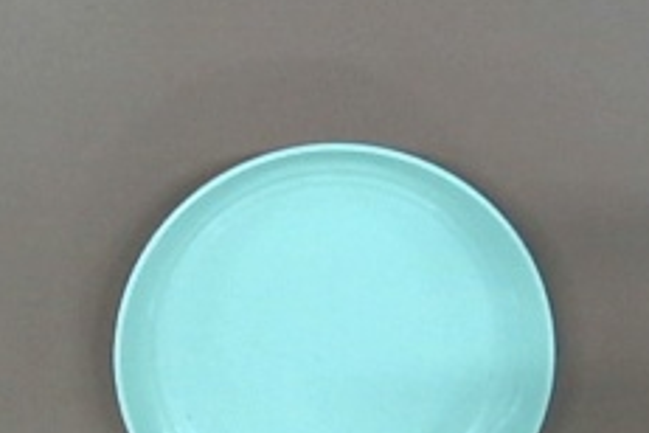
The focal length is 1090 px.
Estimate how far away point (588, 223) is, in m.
0.51
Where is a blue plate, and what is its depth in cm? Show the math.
Location: (335, 344)
Edges: (116, 354), (554, 354)
Span in the image = 554 - 116 = 438 px
Real span ~ 19.8 cm
Distance = focal length * real span / span in the image = 1090 * 19.8 / 438 = 49.3 cm
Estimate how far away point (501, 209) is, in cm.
50.2
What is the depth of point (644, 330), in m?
0.52
